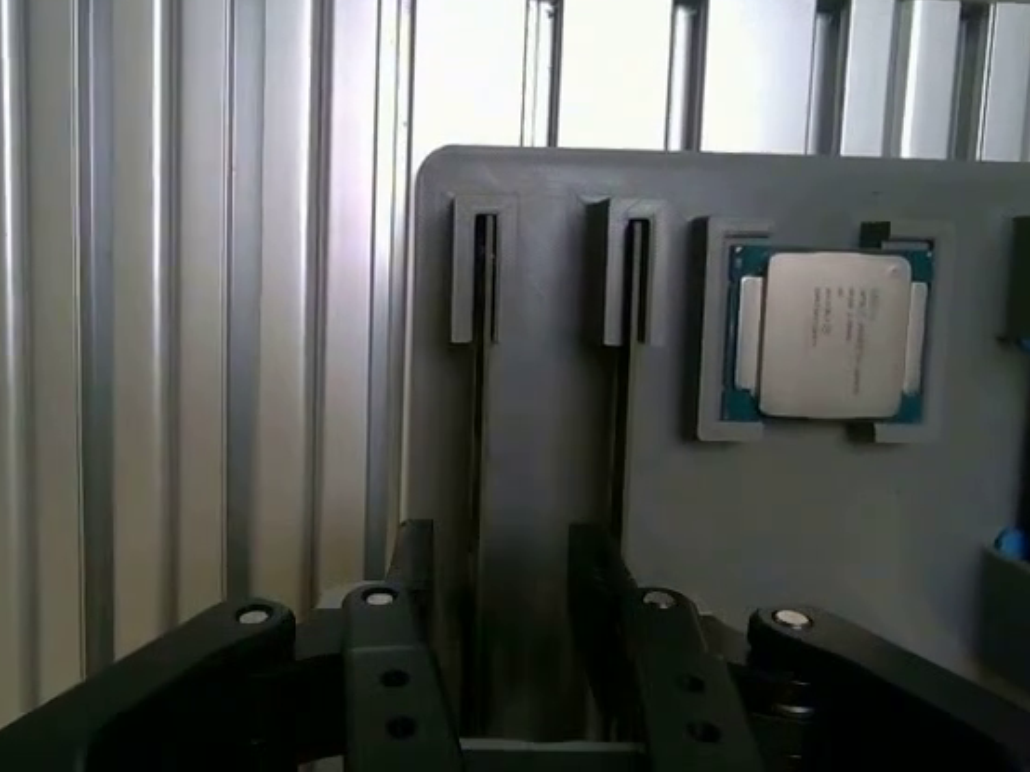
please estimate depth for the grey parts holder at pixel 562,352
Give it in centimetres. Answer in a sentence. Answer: The camera sees the grey parts holder at pixel 562,352 at a depth of 19.5 cm.
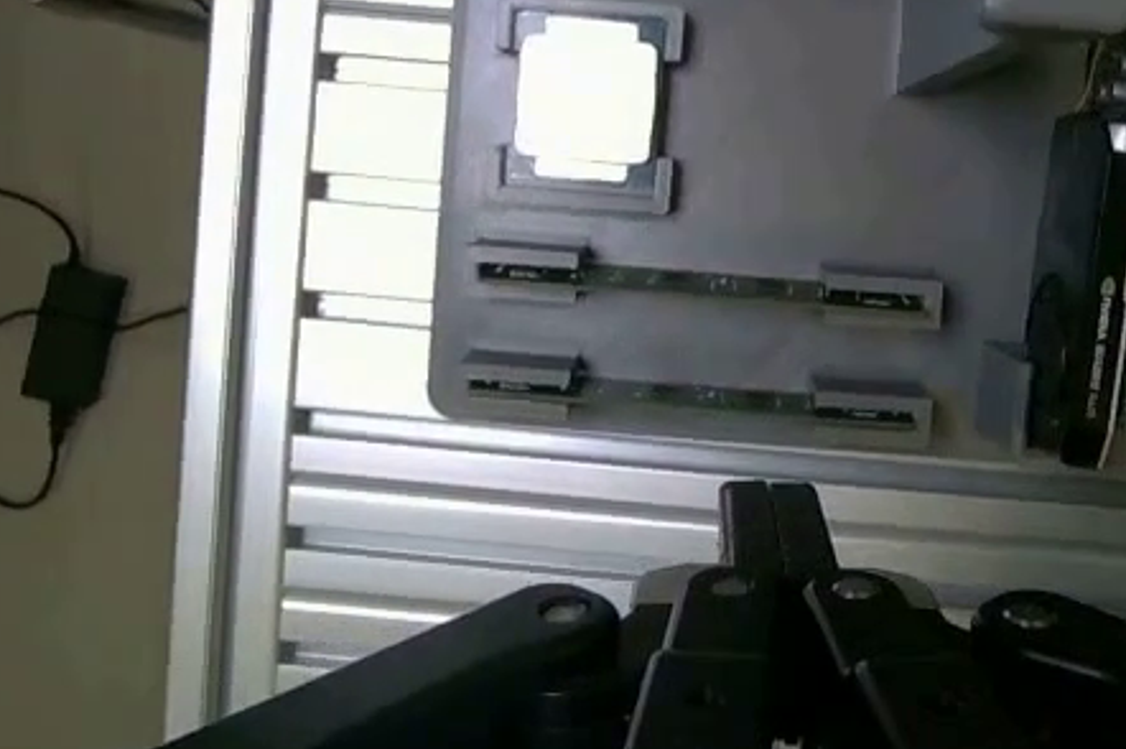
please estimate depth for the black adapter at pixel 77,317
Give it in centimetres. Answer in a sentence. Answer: The camera sees the black adapter at pixel 77,317 at a depth of 122.9 cm.
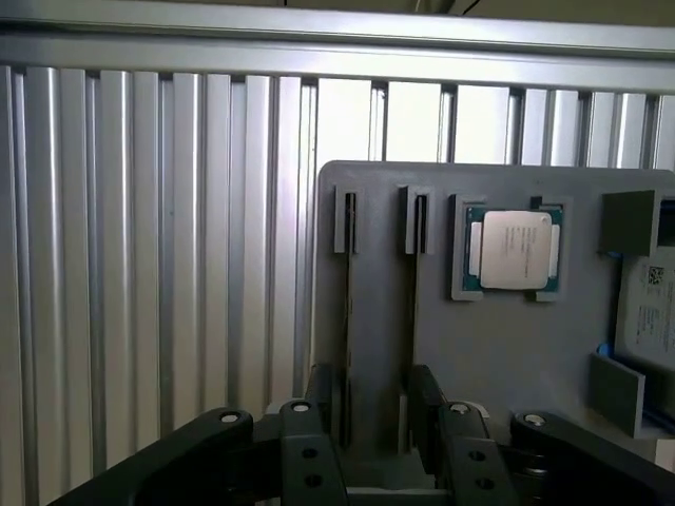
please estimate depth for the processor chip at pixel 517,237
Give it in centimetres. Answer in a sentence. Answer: The camera sees the processor chip at pixel 517,237 at a depth of 22.0 cm.
